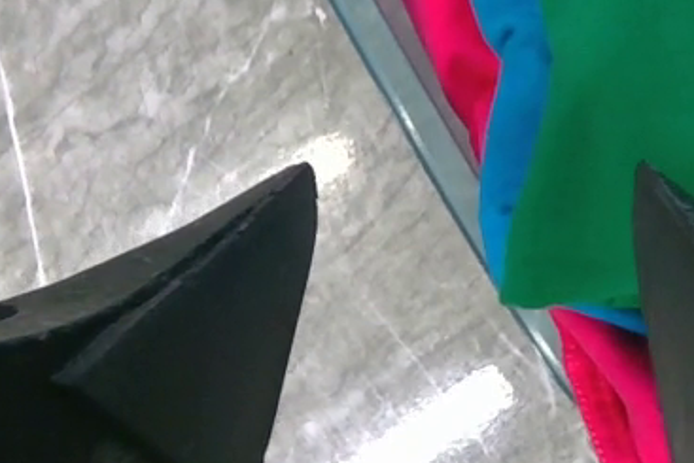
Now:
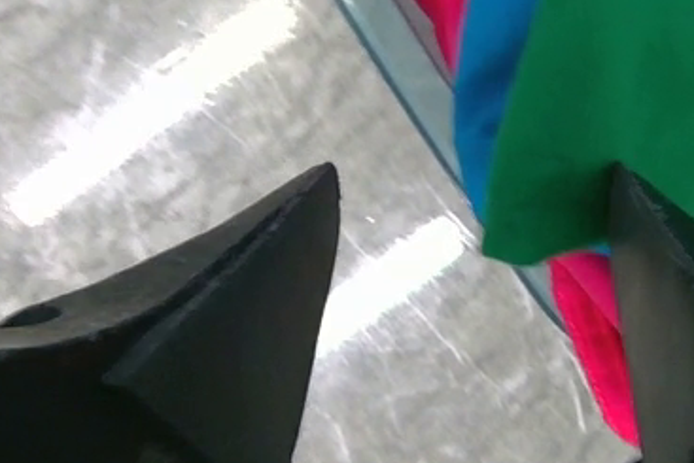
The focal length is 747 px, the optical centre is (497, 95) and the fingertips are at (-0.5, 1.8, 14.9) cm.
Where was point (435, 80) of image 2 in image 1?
[473, 186]
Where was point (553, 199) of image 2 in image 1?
[560, 254]
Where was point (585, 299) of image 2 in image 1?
[592, 368]
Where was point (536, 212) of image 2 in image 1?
[546, 263]
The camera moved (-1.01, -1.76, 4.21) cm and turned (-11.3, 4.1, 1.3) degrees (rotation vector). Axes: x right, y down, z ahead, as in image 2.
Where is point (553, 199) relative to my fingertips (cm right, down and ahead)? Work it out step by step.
In image 1: (560, 254)
Lens distortion: small
Without the rotation = (560, 254) rotated by (11.3, -4.1, -1.3) degrees = (507, 103)
Shift in y = 103 - 199 = -96 px
Pixels from centre = 103 - 95 = 8 px
Depth = (focal length · move down - pixels from centre · move ahead) / shift = (747 · (-1.76) - 8 · 4.21) / (-96) = (-1314.72 - 33.68) / (-96) = -1348.4 / (-96) = 14.0 cm
Right of the camera = (x - centre x) · depth / focal length = (553 - 497) · 14.0 / 747 = 1.0 cm
Down from the camera = (y - centre y) · depth / focal length = (199 - 95) · 14.0 / 747 = 1.9 cm
Offset = (right, down, depth) - fingertips = (1.0, 1.9, 14.0) - (-0.5, 1.8, 14.9) = (1.5, 0.1, -0.9) cm
Between the fingers? yes
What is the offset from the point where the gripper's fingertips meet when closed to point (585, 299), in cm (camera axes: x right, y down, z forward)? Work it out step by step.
In image 1: (592, 368)
Lens distortion: small
Without the rotation = (592, 368) rotated by (11.3, -4.1, -1.3) degrees = (539, 208)
Shift in y = 208 - 299 = -91 px
Pixels from centre = 208 - 95 = 113 px
Depth = (focal length · move down - pixels from centre · move ahead) / shift = (747 · (-1.76) - 113 · 4.21) / (-91) = (-1314.72 - 475.73) / (-91) = -1790.45 / (-91) = 19.7 cm
Right of the camera = (x - centre x) · depth / focal length = (585 - 497) · 19.7 / 747 = 2.3 cm
Down from the camera = (y - centre y) · depth / focal length = (299 - 95) · 19.7 / 747 = 5.4 cm
Offset = (right, down, depth) - fingertips = (2.3, 5.4, 19.7) - (-0.5, 1.8, 14.9) = (2.8, 3.6, 4.8) cm
Between the fingers? no
